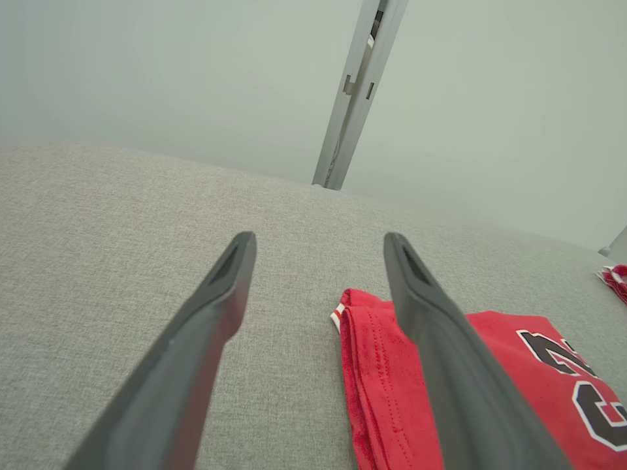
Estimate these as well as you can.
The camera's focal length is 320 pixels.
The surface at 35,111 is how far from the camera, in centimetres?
61.3 cm
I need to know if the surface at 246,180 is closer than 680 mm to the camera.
Yes
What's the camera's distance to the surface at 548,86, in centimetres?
71.4 cm
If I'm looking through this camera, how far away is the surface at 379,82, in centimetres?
67.1 cm
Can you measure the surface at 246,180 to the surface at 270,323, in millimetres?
245 mm
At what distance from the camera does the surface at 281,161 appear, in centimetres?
73.9 cm
